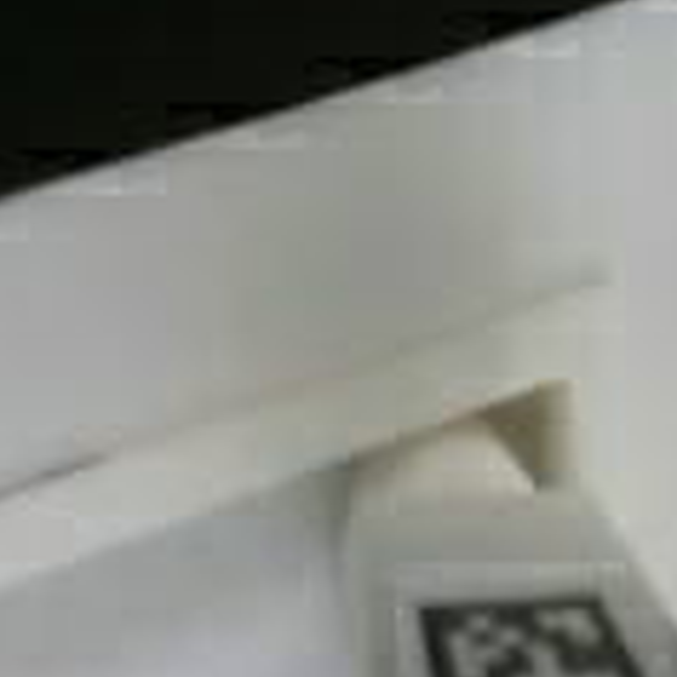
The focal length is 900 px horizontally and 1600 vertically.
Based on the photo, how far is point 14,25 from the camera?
0.483 ft

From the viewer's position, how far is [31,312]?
0.408 feet

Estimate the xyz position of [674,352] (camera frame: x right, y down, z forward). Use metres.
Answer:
(0.048, 0.001, 0.126)

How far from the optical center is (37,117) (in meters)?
0.148

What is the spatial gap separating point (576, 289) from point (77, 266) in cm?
6.7

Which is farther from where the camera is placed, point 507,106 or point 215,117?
point 215,117

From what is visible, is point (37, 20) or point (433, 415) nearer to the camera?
point (433, 415)

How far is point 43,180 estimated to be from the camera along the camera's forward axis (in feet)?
0.488

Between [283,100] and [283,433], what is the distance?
3.7 centimetres

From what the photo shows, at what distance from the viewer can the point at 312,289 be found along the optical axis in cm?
12.5

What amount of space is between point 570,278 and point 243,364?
0.151ft

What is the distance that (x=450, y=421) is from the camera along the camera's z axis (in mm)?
131

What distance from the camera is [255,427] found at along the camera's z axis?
12.6cm

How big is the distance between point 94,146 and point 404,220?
0.175 ft

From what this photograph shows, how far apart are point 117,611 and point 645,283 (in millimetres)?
88

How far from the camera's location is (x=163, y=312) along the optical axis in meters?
0.125

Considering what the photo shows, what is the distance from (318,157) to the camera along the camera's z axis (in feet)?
0.406

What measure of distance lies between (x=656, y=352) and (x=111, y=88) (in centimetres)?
8.7

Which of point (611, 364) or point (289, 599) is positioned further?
point (289, 599)

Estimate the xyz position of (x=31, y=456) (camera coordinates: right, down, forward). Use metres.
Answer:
(-0.040, 0.009, 0.125)

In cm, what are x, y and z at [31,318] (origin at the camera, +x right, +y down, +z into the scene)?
(-4.0, -0.1, 12.4)
